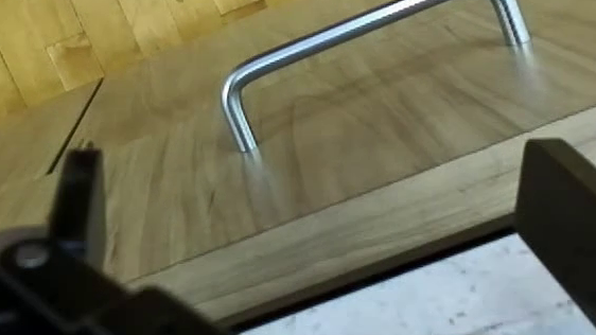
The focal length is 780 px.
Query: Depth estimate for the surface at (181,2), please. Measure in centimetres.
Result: 97.3cm.
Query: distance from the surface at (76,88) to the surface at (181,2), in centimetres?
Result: 17.7cm.
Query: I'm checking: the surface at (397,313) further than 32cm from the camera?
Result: No.
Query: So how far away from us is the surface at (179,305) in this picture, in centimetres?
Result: 9.8cm.
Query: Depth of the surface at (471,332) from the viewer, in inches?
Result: 7.5in.
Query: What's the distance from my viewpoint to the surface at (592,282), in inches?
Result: 5.8in.
